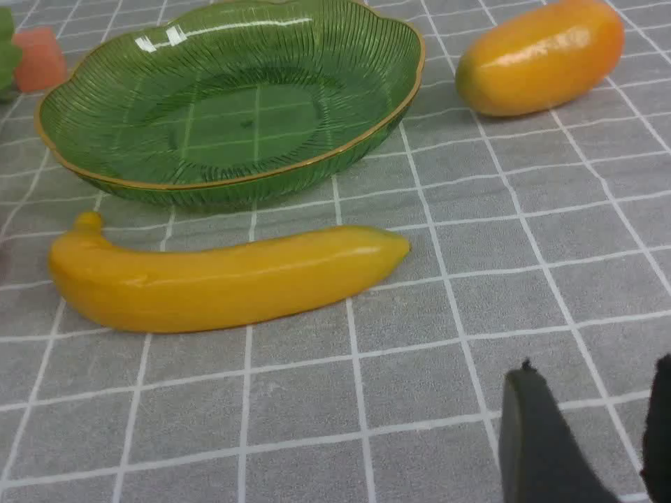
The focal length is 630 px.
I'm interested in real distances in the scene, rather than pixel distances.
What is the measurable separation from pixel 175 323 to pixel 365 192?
0.14 metres

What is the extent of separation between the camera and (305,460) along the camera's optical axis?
9.63 inches

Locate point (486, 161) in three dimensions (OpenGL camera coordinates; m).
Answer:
(0.090, 0.053, -0.377)

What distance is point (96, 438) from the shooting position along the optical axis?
0.871 feet

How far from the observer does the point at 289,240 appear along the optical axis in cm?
29.7

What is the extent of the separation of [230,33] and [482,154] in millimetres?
237

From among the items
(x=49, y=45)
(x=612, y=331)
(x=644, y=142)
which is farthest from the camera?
(x=49, y=45)

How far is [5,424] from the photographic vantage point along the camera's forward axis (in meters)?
0.28

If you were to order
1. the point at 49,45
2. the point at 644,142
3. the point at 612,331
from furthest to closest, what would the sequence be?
the point at 49,45, the point at 644,142, the point at 612,331

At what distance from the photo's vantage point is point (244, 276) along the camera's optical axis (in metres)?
0.28

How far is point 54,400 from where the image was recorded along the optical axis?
0.933 feet

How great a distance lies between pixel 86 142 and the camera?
1.399ft

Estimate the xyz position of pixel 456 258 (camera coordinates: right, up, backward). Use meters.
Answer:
(0.061, -0.003, -0.317)

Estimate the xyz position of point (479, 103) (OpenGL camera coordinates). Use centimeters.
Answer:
(8.8, 9.1, -38.8)

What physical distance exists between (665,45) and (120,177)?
0.39 meters

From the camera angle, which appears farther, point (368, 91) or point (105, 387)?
point (368, 91)

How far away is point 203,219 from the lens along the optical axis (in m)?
0.37

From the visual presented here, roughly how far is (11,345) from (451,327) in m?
0.21

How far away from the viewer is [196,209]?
38.0cm

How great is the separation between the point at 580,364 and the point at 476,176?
0.14 meters

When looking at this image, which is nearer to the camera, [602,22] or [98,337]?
[98,337]

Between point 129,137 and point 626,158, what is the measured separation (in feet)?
1.06
